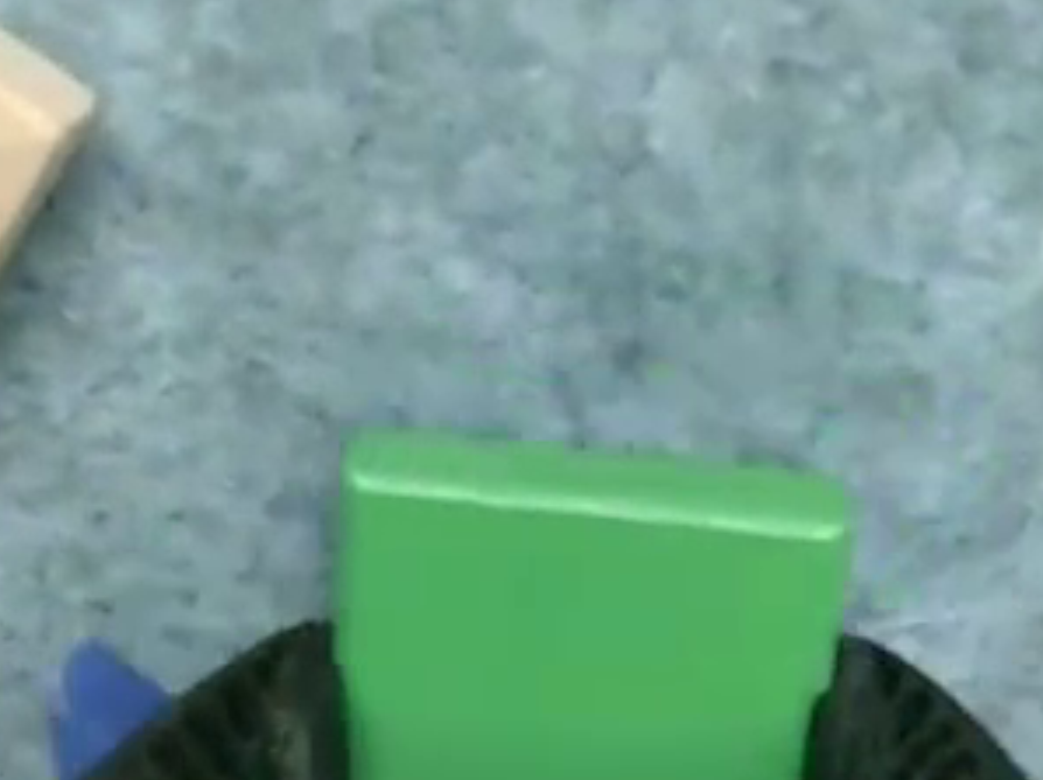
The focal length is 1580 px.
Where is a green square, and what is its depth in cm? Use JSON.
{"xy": [582, 638], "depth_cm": 10.9}
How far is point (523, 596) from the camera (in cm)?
10.8
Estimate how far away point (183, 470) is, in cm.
11.5
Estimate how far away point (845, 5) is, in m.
0.098
